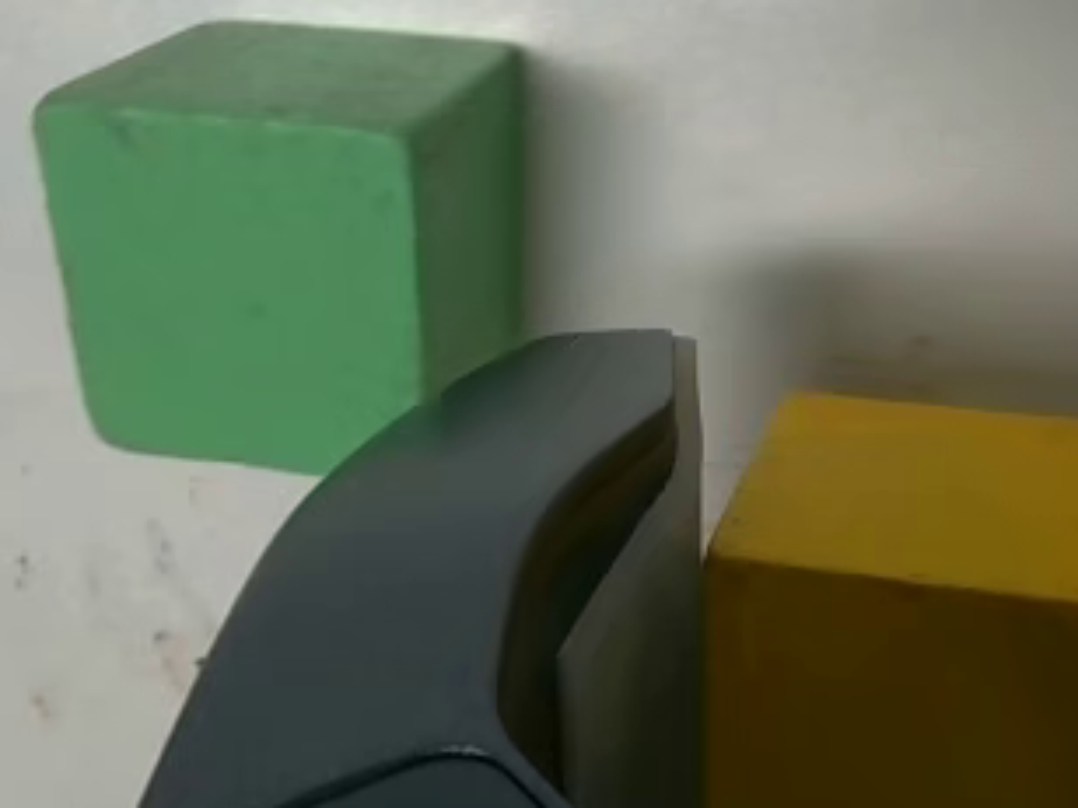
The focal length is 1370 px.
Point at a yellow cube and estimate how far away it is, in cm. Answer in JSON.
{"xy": [932, 603], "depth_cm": 11.3}
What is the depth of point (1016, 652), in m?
0.113
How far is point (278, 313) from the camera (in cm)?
14.1
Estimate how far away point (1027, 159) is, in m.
0.160
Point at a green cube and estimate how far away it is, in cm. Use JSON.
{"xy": [288, 204], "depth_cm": 13.4}
